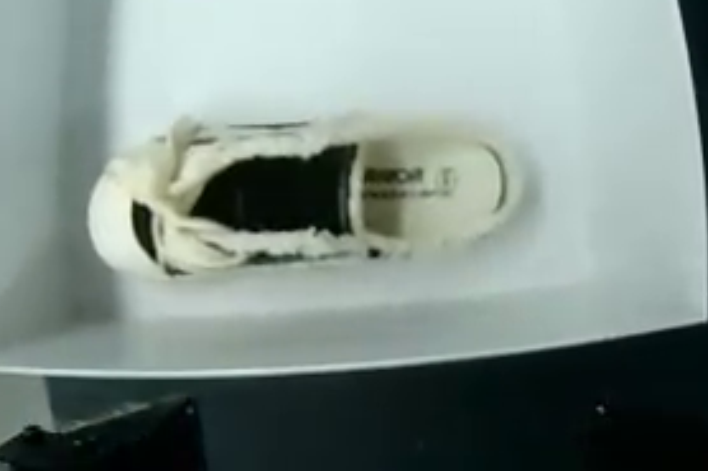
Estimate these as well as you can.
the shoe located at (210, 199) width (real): 6.7 centimeters.
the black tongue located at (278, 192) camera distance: 27.8 centimeters.
